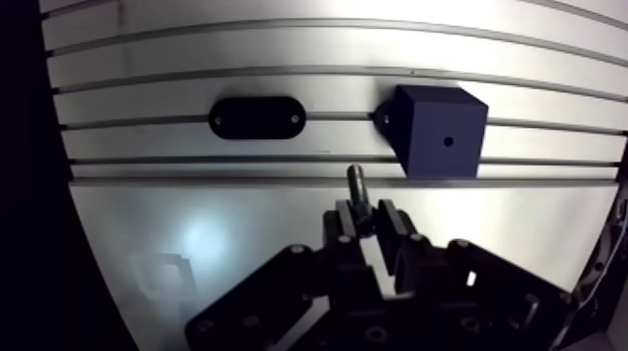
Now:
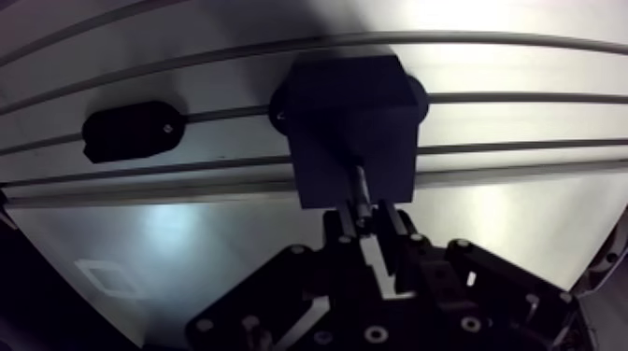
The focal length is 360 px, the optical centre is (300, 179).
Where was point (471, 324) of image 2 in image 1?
on the gripper
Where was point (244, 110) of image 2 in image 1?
[352, 116]
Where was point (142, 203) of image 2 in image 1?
[237, 187]
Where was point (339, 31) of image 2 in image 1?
[429, 67]
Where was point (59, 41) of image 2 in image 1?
[214, 31]
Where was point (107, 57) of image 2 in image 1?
[257, 53]
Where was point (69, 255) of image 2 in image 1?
[125, 245]
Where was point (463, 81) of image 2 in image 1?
[497, 110]
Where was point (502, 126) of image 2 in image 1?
[519, 145]
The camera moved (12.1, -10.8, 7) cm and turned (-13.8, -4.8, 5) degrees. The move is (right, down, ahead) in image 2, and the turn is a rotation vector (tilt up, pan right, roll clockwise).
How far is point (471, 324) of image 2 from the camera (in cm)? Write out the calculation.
In image 1: it moves with the camera, so can't triangulate
Estimated depth ≈ 8.0 cm
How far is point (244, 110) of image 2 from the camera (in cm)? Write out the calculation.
In image 1: (352, 116)
Lens distortion: small
Corrected for the turn = (352, 116) rotated by (13.8, 4.8, -5) degrees = (378, 13)
Parallax in x = 378 - 244 = 134 px
Pixels from centre = 378 - 300 = 78 px
Depth = (focal length · move right - pixels from centre · move ahead) / parallax = (360 · 12.1 - 78 · 7) / 134 = (4356 - 546) / 134 = 3810 / 134 = 28.4 cm
